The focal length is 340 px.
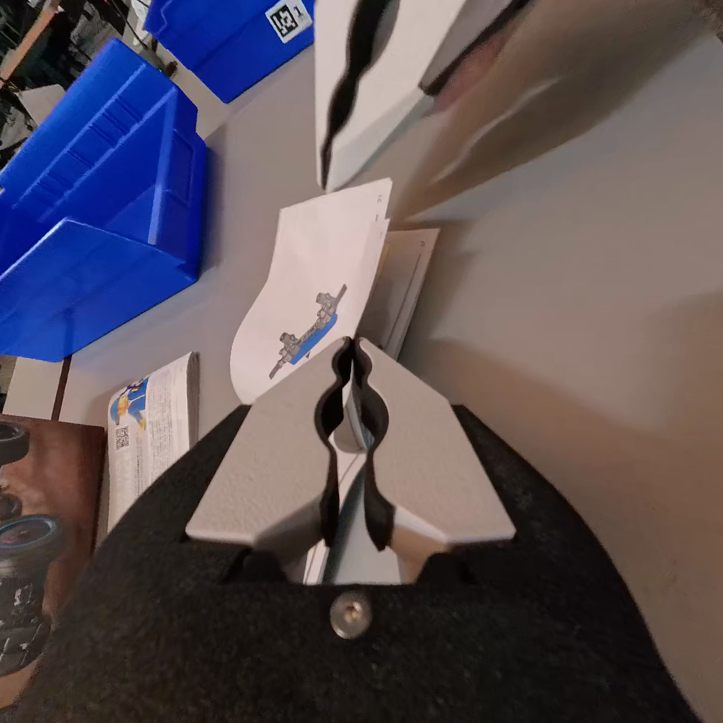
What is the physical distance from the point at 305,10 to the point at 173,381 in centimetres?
40.6

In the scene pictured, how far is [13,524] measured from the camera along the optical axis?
236 mm

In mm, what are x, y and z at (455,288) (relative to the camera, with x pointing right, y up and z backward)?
(51, 40, -191)

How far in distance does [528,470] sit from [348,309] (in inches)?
4.08

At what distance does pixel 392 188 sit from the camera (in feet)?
0.774

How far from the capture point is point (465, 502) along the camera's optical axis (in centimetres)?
7.0

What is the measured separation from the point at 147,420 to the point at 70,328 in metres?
0.173

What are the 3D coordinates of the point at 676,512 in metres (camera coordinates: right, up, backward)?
(0.111, -0.053, -0.121)

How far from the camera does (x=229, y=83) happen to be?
1.449 ft

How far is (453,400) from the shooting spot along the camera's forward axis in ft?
0.563

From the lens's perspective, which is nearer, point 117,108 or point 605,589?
point 605,589

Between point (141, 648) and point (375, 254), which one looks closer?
point (141, 648)

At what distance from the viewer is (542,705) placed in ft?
0.133

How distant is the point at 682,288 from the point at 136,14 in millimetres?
1133

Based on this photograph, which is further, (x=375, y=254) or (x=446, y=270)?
(x=446, y=270)

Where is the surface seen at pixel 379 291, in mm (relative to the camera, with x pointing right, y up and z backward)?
(11, 43, -213)

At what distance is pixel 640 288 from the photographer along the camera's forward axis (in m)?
0.149

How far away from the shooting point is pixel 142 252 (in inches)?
10.64

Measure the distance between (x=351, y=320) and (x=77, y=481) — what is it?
11.45 inches

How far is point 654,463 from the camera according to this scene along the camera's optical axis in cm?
12.9

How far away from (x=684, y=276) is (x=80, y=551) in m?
0.418

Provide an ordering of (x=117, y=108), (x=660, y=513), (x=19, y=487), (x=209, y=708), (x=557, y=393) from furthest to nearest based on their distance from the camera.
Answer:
(x=117, y=108), (x=19, y=487), (x=557, y=393), (x=660, y=513), (x=209, y=708)

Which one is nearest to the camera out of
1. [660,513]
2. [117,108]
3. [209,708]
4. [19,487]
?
[209,708]
